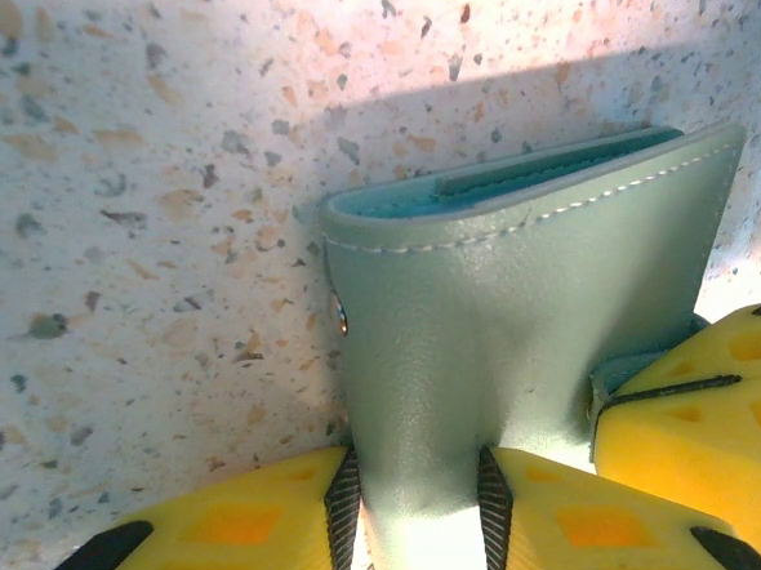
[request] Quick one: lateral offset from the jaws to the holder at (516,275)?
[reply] right: 1.4 cm
